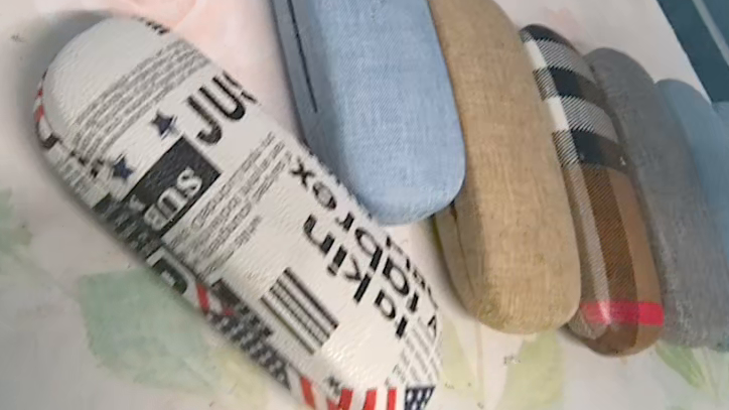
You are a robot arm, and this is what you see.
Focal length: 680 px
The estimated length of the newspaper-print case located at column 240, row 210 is 16 cm.
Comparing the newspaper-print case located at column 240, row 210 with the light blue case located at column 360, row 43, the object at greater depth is the light blue case.
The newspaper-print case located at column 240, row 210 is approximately 6 cm in width.
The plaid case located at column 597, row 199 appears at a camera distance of 31 cm.
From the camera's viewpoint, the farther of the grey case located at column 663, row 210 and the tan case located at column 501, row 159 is the grey case.
